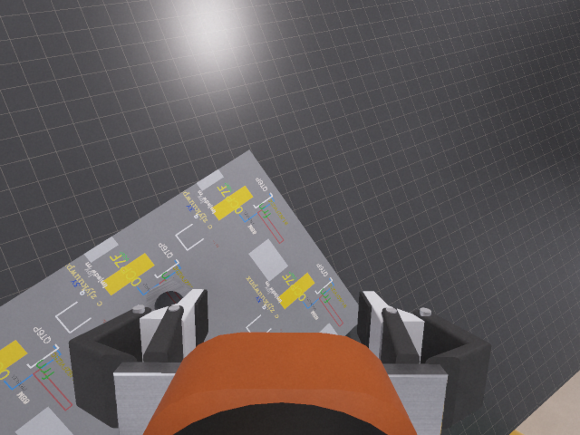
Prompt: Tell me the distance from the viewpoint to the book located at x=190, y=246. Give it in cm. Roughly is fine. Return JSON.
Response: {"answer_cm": 19}

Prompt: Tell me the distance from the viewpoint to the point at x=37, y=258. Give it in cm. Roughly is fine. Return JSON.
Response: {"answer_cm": 19}

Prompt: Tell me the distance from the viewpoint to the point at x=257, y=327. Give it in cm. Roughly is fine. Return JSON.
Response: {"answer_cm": 19}

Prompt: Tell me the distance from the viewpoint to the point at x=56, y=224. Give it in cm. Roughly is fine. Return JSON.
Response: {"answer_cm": 19}

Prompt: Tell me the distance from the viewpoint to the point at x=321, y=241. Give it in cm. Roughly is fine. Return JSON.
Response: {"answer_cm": 25}

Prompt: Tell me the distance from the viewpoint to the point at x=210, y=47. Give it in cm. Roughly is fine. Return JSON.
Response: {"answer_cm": 23}

